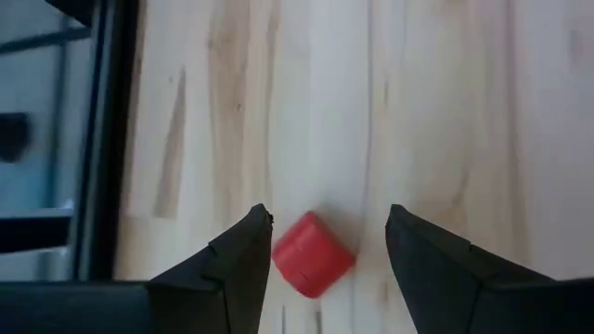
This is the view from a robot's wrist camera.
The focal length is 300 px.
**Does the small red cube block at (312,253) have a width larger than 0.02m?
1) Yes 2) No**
1)

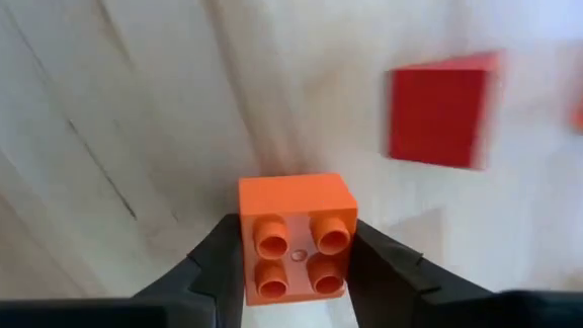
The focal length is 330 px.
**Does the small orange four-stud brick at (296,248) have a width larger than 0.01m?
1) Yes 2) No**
1)

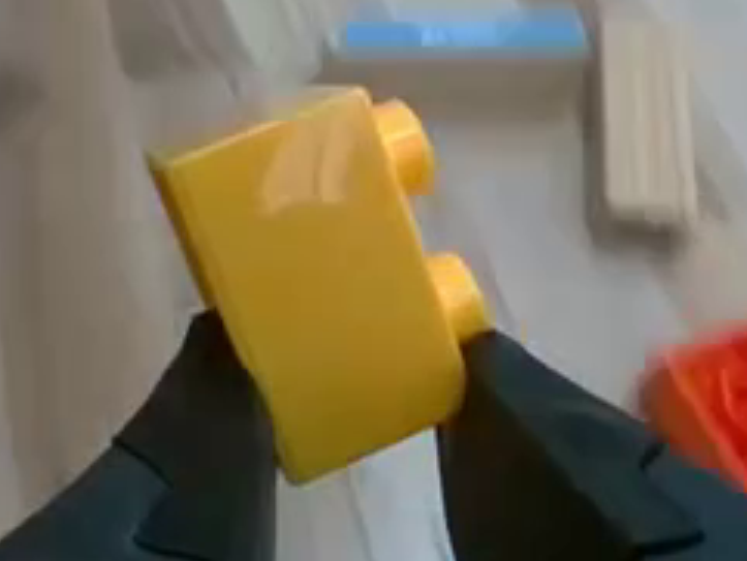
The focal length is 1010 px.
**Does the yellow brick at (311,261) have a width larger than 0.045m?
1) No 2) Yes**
1)

